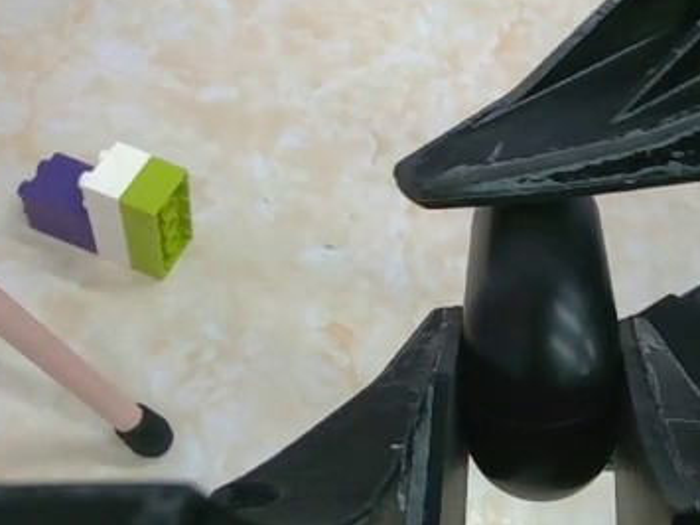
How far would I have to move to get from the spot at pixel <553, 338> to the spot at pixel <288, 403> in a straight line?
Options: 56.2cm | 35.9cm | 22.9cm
35.9cm

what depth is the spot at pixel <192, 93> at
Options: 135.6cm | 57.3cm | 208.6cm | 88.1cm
57.3cm

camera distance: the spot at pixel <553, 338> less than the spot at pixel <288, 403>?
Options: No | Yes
Yes

